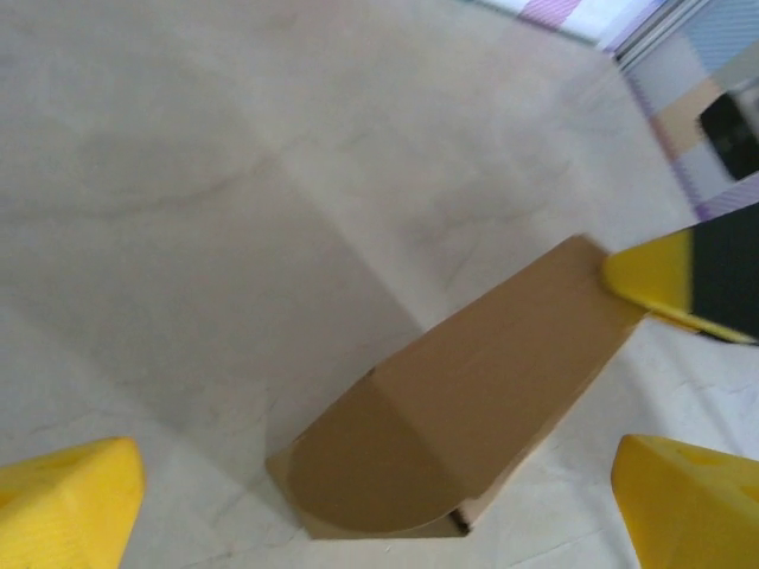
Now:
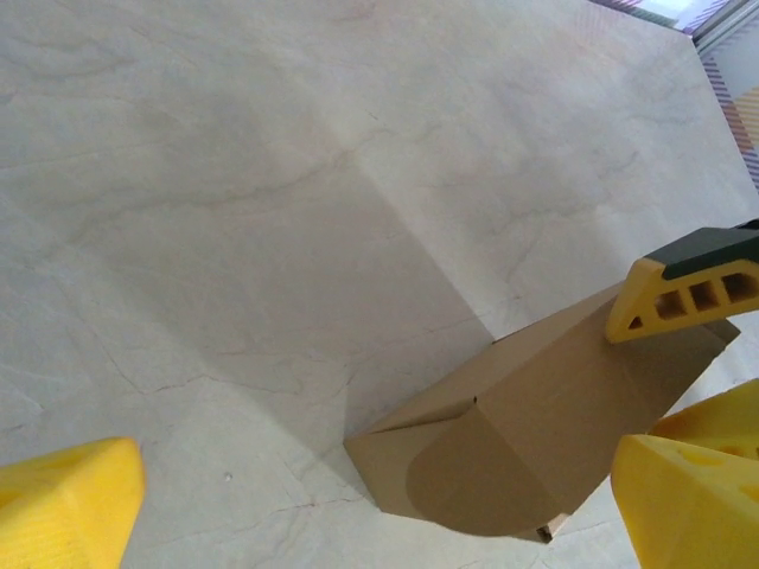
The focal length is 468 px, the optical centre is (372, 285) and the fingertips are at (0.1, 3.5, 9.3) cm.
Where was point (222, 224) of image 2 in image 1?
[120, 238]
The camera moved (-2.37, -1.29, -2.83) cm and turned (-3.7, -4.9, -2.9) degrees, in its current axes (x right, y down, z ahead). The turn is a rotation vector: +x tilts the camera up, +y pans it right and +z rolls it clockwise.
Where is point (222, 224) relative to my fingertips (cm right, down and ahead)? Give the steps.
In image 1: (120, 238)
Lens distortion: small
Corrected for the turn = (120, 238) rotated by (3.7, 4.9, 2.9) degrees = (171, 198)
Shift in x = 171 - 222 = -51 px
Pixels from centre = 171 - 372 = -201 px
Depth = (focal length * move right - pixels from centre * move ahead) / shift = (468 * (-2.37) - (-201) * (-2.83)) / (-51) = (-1109.16 - 568.83) / (-51) = -1677.99 / (-51) = 32.9 cm
Right of the camera = (x - centre x) * depth / focal length = (222 - 372) * 32.9 / 468 = -10.5 cm
Down from the camera = (y - centre y) * depth / focal length = (224 - 285) * 32.9 / 468 = -4.3 cm
Offset = (right, down, depth) - fingertips = (-10.5, -4.3, 32.9) - (0.1, 3.5, 9.3) = (-10.6, -7.8, 23.6) cm
Between the fingers? no
